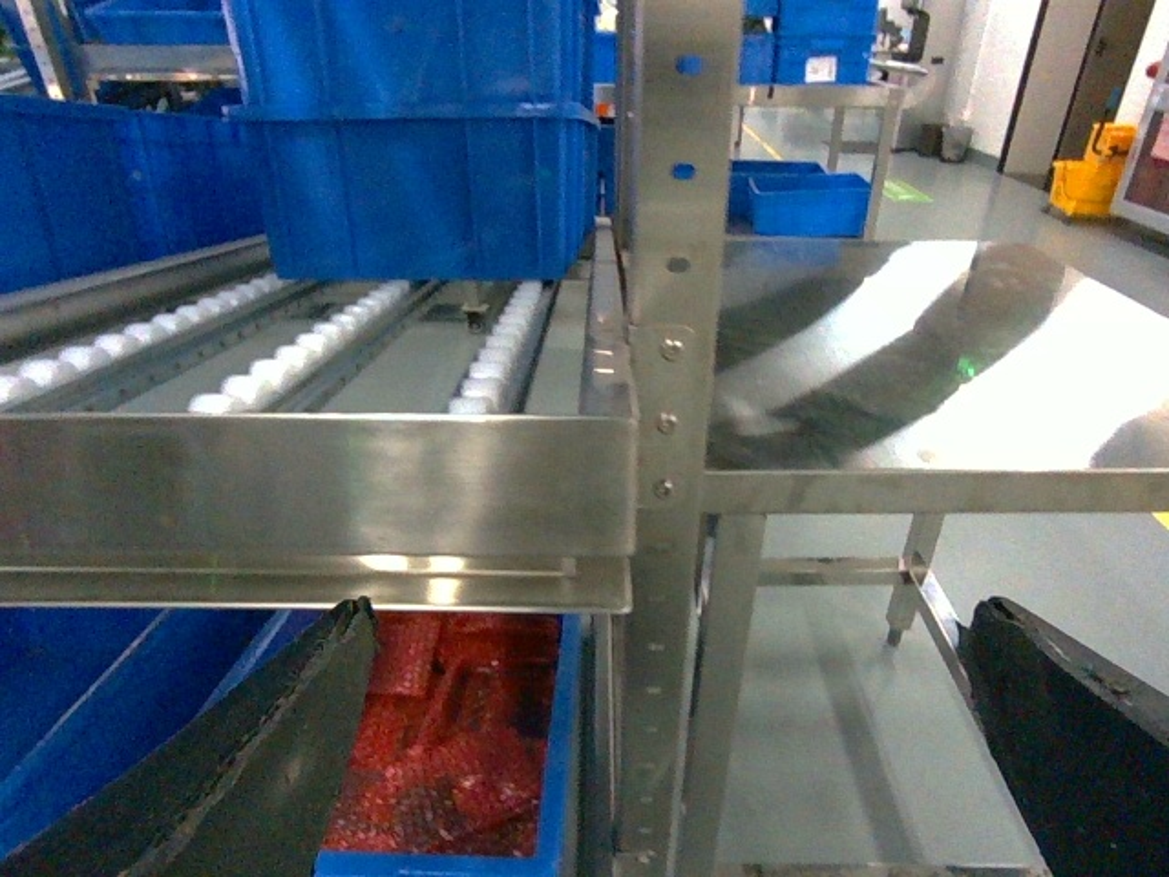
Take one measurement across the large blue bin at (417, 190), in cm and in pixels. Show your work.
Real size ≈ 15.6 cm
Endpoints: (417, 117), (419, 278)
Size in the image = √((419 - 417)² + (278 - 117)²) = 161 px
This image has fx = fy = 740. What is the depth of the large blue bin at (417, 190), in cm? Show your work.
Depth = focal length × real size / size in the image = 740 × 15.6 / 161 = 71.7 cm
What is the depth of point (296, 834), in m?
0.080
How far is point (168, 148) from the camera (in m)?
0.823
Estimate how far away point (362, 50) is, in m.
0.687
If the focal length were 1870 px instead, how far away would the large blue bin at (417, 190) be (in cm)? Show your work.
Depth = focal length × real size / size in the image = 1870 × 15.6 / 161 = 181.2 cm
